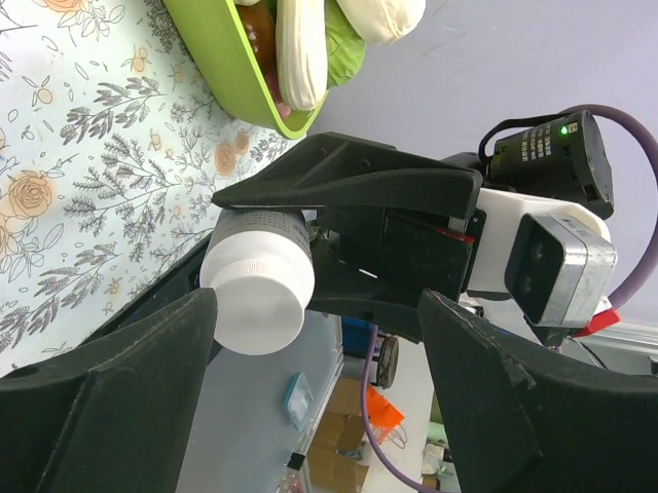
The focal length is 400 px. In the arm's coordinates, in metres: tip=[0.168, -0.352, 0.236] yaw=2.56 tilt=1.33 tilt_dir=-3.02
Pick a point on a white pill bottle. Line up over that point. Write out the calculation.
White pill bottle: at (257, 266)
Going straight down, the gripper lands at: (287, 295)
Offset right in the picture: about -0.001 m
Offset up in the picture: about 0.011 m
Picture right, in the arm's axes = (cos(yaw), sin(yaw)) = (cos(2.56), sin(2.56)) = (-0.836, 0.549)
Picture up, in the arm's axes = (-sin(yaw), cos(yaw)) = (-0.549, -0.836)
Move = offset right * picture right + offset up * picture up = -0.001 * (-0.836, 0.549) + 0.011 * (-0.549, -0.836) = (-0.005, -0.010) m
Goal = tip + move = (0.168, -0.352) + (-0.005, -0.010) = (0.163, -0.362) m
Length of the move = sqrt((-0.005)^2 + (-0.010)^2) = 0.011 m
Lined up already (within 0.02 m)? 0.011 < 0.02, so yes
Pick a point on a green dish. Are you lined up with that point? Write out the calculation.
Green dish: at (209, 25)
Going straight down, the gripper lands at: (287, 295)
Offset right in the picture: about 0.171 m (measured parallel to the ground, though from here the point appears left of the landing spot)
Offset up in the picture: about 0.162 m
Picture right, in the arm's axes = (cos(yaw), sin(yaw)) = (cos(2.56), sin(2.56)) = (-0.836, 0.549)
Picture up, in the arm's axes = (-sin(yaw), cos(yaw)) = (-0.549, -0.836)
Move = offset right * picture right + offset up * picture up = 0.171 * (-0.836, 0.549) + 0.162 * (-0.549, -0.836) = (-0.232, -0.042) m
Goal = tip + move = (0.168, -0.352) + (-0.232, -0.042) = (-0.064, -0.394) m
Length of the move = sqrt((-0.232)^2 + (-0.042)^2) = 0.236 m
Lined up (within 0.02 m)? 0.236 >= 0.02, so no
